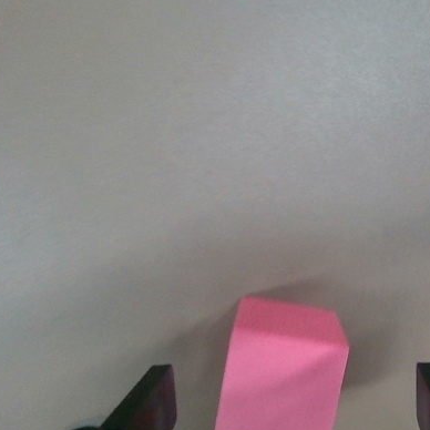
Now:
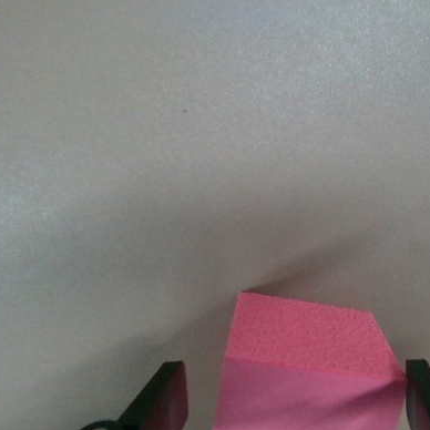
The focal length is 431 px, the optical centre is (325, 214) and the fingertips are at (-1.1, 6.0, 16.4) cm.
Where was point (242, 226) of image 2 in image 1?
[249, 251]
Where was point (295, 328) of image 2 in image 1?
[278, 318]
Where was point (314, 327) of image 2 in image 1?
[291, 318]
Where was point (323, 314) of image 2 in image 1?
[300, 310]
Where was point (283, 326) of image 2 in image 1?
[270, 317]
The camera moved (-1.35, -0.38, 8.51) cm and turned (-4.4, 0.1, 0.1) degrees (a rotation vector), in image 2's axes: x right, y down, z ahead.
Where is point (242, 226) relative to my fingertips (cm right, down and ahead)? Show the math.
Match in image 1: (249, 251)
Lens distortion: small
With the camera's turn undone = (249, 251) rotated by (4.4, -0.1, -0.1) degrees = (249, 218)
Disparity in y = 218 - 226 = -8 px, too small to triangulate
Depth ≈ 18.0 cm
Right of the camera = (x - centre x) × depth / focal length = (242 - 325) × 18.0 / 431 = -3.5 cm
Down from the camera = (y - centre y) × depth / focal length = (226 - 214) × 18.0 / 431 = 0.5 cm
Offset = (right, down, depth) - fingertips = (-3.5, 0.5, 18.0) - (-1.1, 6.0, 16.4) = (-2.4, -5.5, 1.6) cm
Between the fingers? no
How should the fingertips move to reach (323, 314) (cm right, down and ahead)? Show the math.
Match in image 1: (300, 310)
Lens distortion: small
With the camera's turn undone = (300, 310) rotated by (4.4, -0.1, -0.1) degrees = (300, 276)
Disparity in y = 276 - 314 = -38 px
Pixels from centre = 276 - 214 = 62 px
Depth = (focal length × move down - pixels from centre × move ahead) / disparity = (431 × (-0.38) - 62 × 8.51) / (-38) = (-163.78 - 527.62) / (-38) = -691.4 / (-38) = 18.2 cm
Right of the camera = (x - centre x) × depth / focal length = (323 - 325) × 18.2 / 431 = -0.1 cm
Down from the camera = (y - centre y) × depth / focal length = (314 - 214) × 18.2 / 431 = 4.2 cm
Offset = (right, down, depth) - fingertips = (-0.1, 4.2, 18.2) - (-1.1, 6.0, 16.4) = (1.0, -1.8, 1.8) cm
Between the fingers? no
